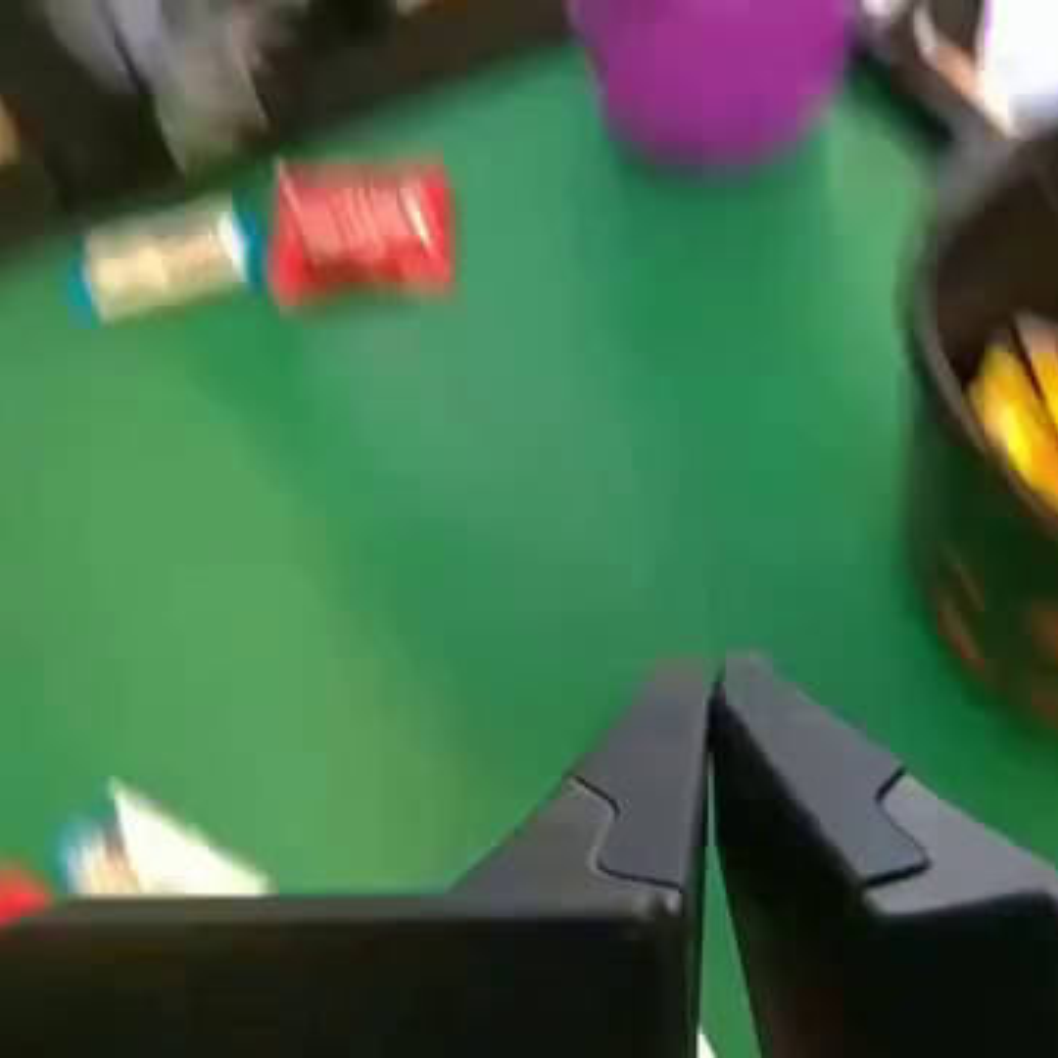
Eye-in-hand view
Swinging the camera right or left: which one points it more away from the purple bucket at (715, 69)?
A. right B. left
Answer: B
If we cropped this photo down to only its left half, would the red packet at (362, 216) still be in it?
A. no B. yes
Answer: B
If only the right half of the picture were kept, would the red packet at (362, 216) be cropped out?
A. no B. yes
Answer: B
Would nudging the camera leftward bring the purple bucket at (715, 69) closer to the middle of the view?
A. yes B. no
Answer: B
